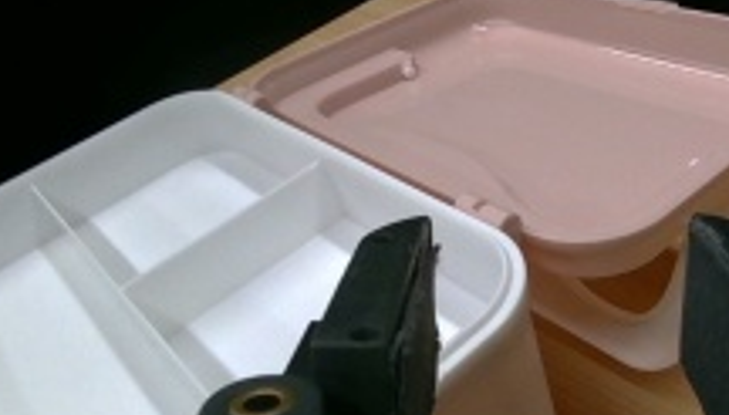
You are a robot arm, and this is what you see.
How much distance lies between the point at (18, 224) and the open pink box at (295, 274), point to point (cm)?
12.6
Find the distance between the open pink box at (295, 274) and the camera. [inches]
9.7
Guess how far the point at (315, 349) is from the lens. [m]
0.075
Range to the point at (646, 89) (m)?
0.302
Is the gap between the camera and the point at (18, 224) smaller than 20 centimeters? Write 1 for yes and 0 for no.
0
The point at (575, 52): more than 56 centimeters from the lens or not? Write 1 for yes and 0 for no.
0
